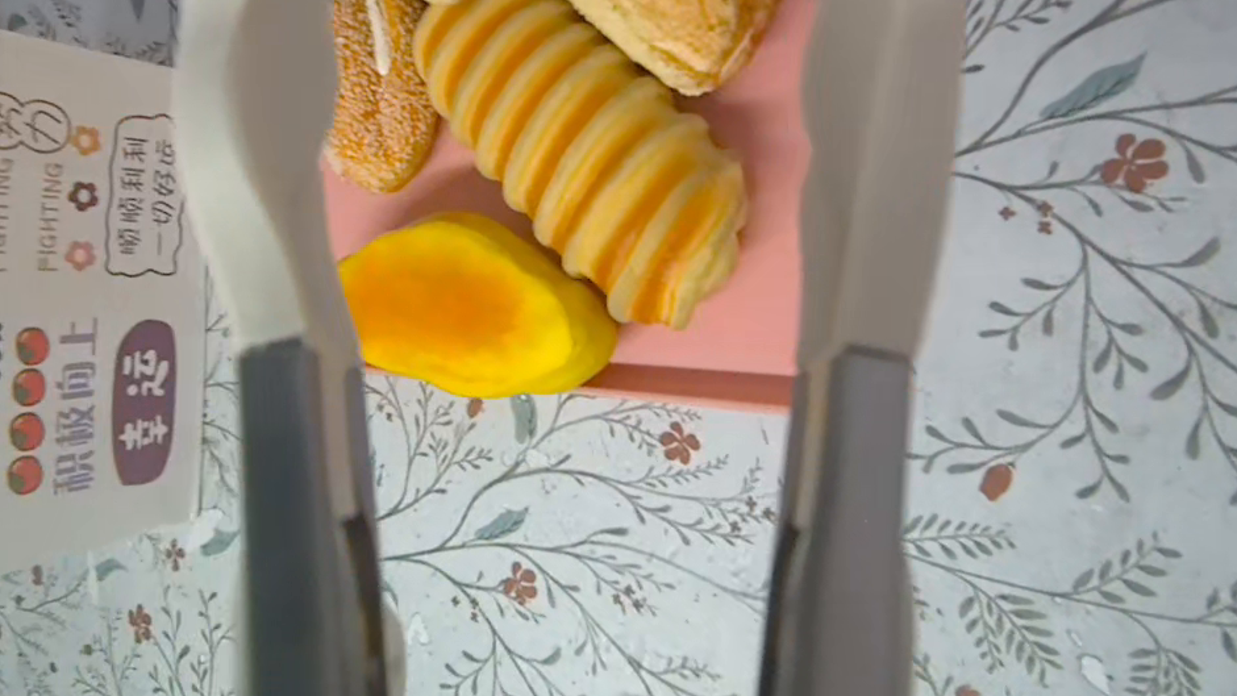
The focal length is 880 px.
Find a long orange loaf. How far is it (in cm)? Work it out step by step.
Pixel: (571, 126)
Opposite edges: (514, 208), (650, 75)
Size in the image = √((650 − 514)² + (208 − 75)²) = 190 px
True size ≈ 6.2 cm
Depth = focal length × true size / size in the image = 880 × 6.2 / 190 = 28.7 cm
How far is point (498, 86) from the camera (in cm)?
30.5
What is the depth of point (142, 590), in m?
0.463
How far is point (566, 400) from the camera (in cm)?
33.8
